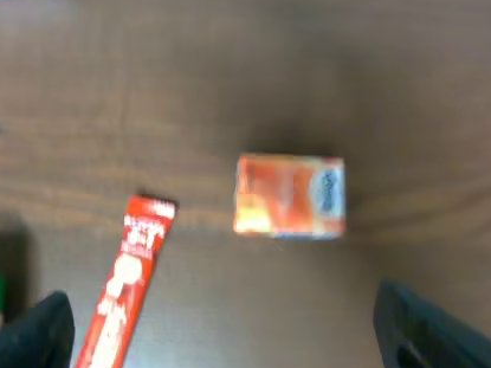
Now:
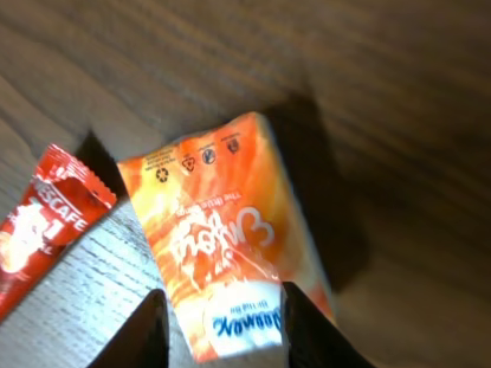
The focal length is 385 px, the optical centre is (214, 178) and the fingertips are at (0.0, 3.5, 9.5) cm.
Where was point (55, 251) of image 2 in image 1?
[153, 256]
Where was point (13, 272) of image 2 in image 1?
[135, 281]
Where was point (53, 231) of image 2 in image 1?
[149, 243]
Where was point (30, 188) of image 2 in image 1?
[126, 226]
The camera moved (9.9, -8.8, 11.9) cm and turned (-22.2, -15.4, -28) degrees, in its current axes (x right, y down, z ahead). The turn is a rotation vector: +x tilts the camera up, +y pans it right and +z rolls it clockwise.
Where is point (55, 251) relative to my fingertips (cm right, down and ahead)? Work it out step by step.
Same point in image 1: (153, 256)
Lens distortion: small
Without the rotation = (153, 256) rotated by (22.2, 15.4, 28) degrees = (261, 97)
Disparity in x = 261 - 55 = 206 px
Pixels from centre = 261 - 214 = 47 px
Depth = (focal length × move right - pixels from centre × move ahead) / disparity = (385 × 9.9 - 47 × 11.9) / 206 = (3811.5 - 559.3) / 206 = 3252.2 / 206 = 15.8 cm
Right of the camera = (x - centre x) × depth / focal length = (55 - 214) × 15.8 / 385 = -6.5 cm
Down from the camera = (y - centre y) × depth / focal length = (251 - 178) × 15.8 / 385 = 3.0 cm
Offset = (right, down, depth) - fingertips = (-6.5, 3.0, 15.8) - (0.0, 3.5, 9.5) = (-6.5, -0.5, 6.3) cm
Between the fingers? no
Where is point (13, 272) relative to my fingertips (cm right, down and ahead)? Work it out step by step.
Same point in image 1: (135, 281)
Lens distortion: small
Without the rotation = (135, 281) rotated by (22.2, 15.4, 28) degrees = (235, 111)
Disparity in x = 235 - 13 = 222 px
Pixels from centre = 235 - 214 = 21 px
Depth = (focal length × move right - pixels from centre × move ahead) / disparity = (385 × 9.9 - 21 × 11.9) / 222 = (3811.5 - 249.9) / 222 = 3561.6 / 222 = 16.0 cm
Right of the camera = (x - centre x) × depth / focal length = (13 - 214) × 16.0 / 385 = -8.4 cm
Down from the camera = (y - centre y) × depth / focal length = (272 - 178) × 16.0 / 385 = 3.9 cm
Offset = (right, down, depth) - fingertips = (-8.4, 3.9, 16.0) - (0.0, 3.5, 9.5) = (-8.4, 0.4, 6.5) cm
Between the fingers? no
